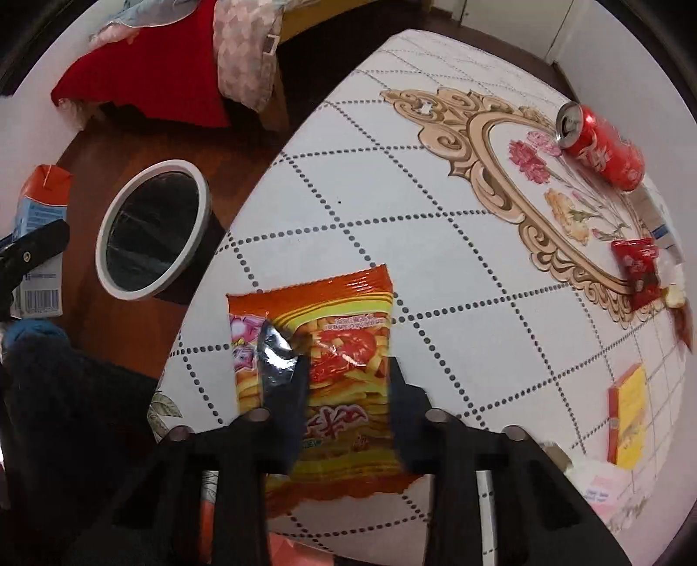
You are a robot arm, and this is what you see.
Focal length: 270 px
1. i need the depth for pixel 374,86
0.178 m
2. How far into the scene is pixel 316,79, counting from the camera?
0.772 m
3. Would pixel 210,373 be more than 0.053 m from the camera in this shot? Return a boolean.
true
